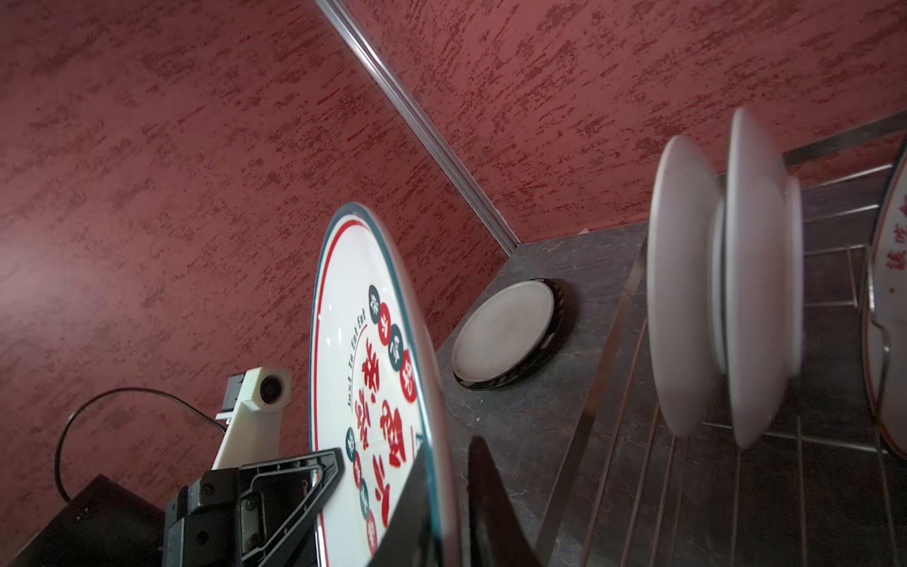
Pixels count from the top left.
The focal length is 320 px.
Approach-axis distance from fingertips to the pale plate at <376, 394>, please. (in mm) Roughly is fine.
The fingertips would draw level with the pale plate at <376, 394> after a forward move of 52 mm.
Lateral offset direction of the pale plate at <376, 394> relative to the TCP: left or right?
For alignment with the pale plate at <376, 394>, the direction of travel is left.
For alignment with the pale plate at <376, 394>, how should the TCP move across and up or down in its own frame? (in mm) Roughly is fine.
Aligning the claw with the pale plate at <376, 394> in the end effector's frame takes 33 mm to the left and 30 mm down.
